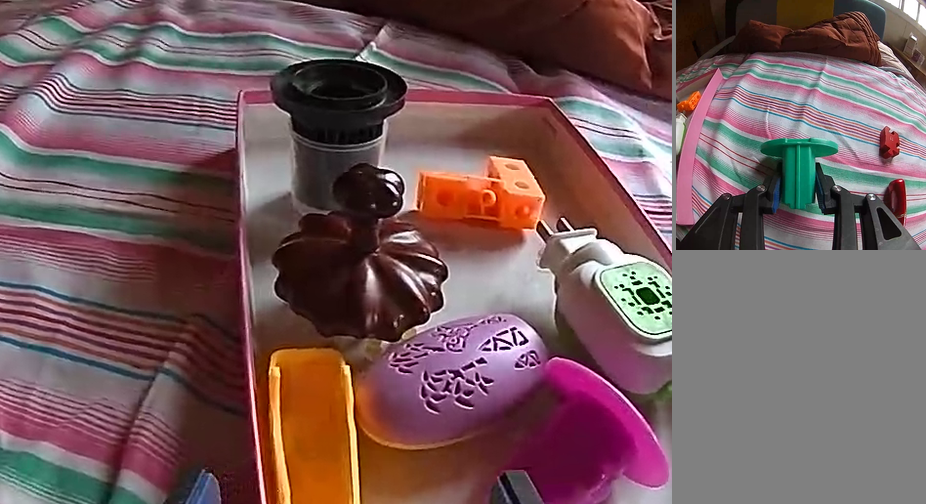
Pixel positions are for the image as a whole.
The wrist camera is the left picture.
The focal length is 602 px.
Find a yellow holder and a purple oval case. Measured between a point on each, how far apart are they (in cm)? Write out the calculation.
Yellow holder: at (311, 453), depth ≈ 18.0 cm
Purple oval case: at (454, 374), depth ≈ 19.1 cm
Gap in the image plane ≈ 5.1 cm
Depth gap = 19.1 − 18.0 = 1.1 cm
Straight-line distance = √(gap in the image plane² + depth gap²) = √(5.1² + 1.1²) = 5.2 cm
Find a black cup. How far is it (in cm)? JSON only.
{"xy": [339, 117], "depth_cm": 23.2}
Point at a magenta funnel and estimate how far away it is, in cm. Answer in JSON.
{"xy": [592, 448], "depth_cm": 16.7}
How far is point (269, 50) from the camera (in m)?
0.403
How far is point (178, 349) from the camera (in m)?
0.215
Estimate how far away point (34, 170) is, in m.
0.303
